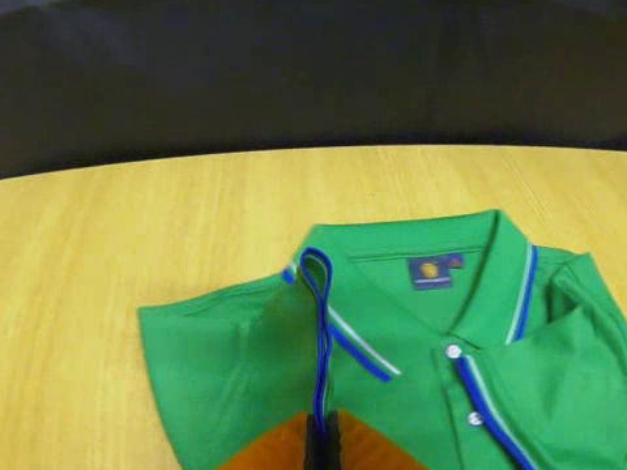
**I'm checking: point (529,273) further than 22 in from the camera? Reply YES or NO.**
NO.

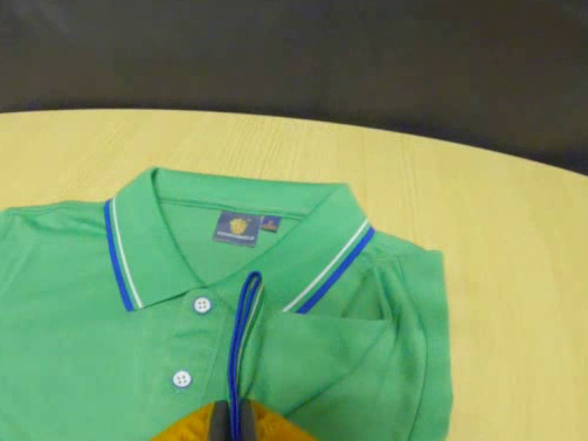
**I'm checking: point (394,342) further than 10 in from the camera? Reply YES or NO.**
NO.

